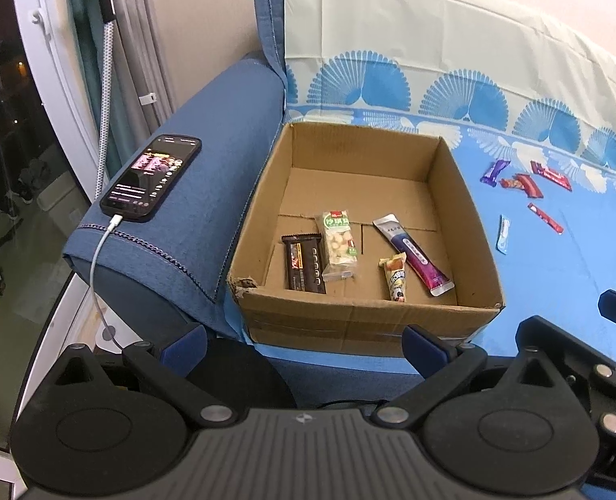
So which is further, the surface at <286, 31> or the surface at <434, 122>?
In this photo, of the surface at <286, 31> and the surface at <434, 122>, the more distant one is the surface at <434, 122>.
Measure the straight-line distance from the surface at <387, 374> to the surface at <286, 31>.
The straight-line distance between the surface at <387, 374> and the surface at <286, 31> is 77.8 cm.
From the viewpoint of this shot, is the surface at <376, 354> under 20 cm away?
no
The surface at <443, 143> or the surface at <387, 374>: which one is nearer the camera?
For the surface at <443, 143> versus the surface at <387, 374>, closer to the camera is the surface at <387, 374>.
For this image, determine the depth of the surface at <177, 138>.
The range from the camera to the surface at <177, 138> is 38.6 cm.
